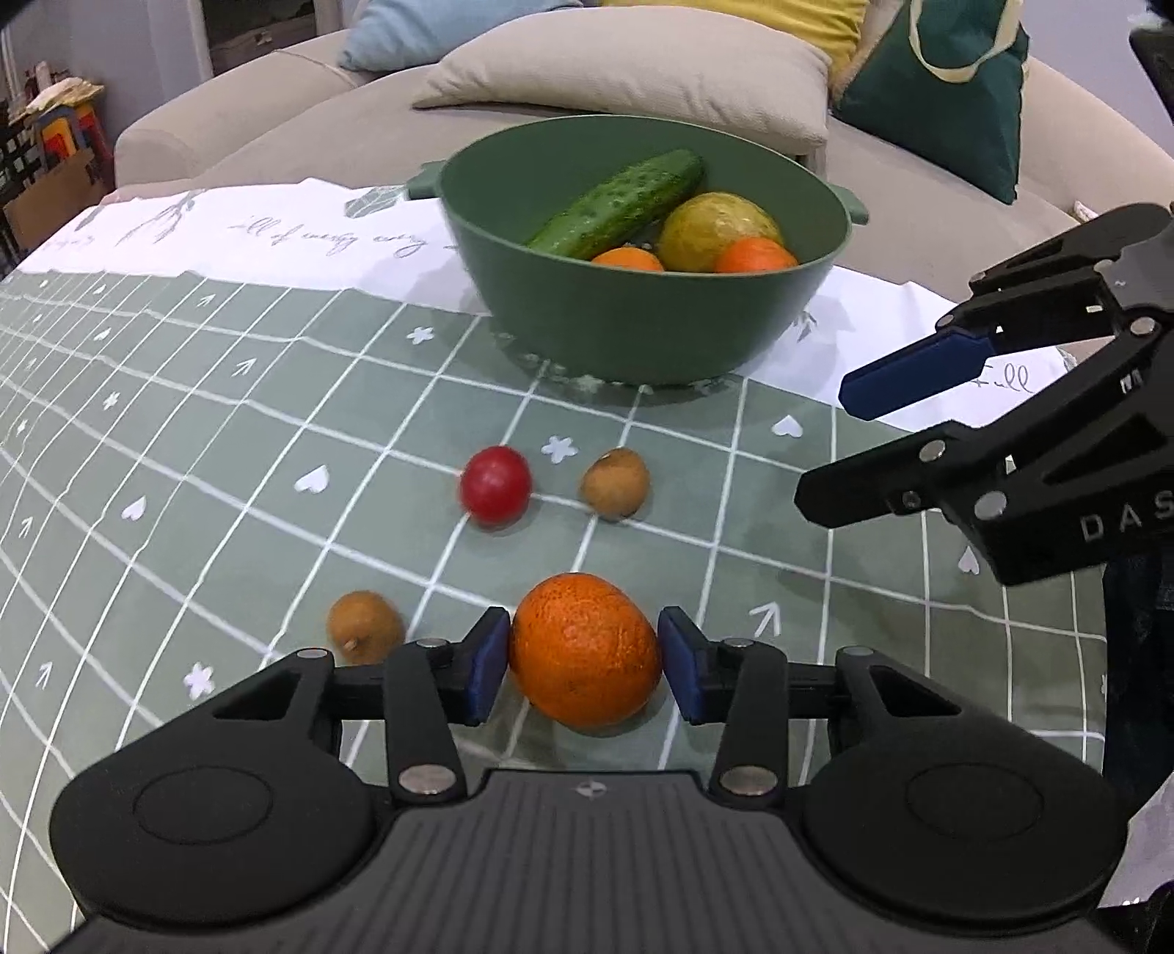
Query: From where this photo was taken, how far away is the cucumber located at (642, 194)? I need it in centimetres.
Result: 26.2 centimetres
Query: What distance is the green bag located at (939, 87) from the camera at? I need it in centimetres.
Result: 40.5 centimetres
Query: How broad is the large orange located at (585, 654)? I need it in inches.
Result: 1.8 inches
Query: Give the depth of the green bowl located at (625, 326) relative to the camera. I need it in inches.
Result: 7.5 inches
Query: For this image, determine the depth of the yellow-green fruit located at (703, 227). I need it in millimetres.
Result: 249 millimetres
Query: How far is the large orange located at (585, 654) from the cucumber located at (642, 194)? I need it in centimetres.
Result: 23.9 centimetres
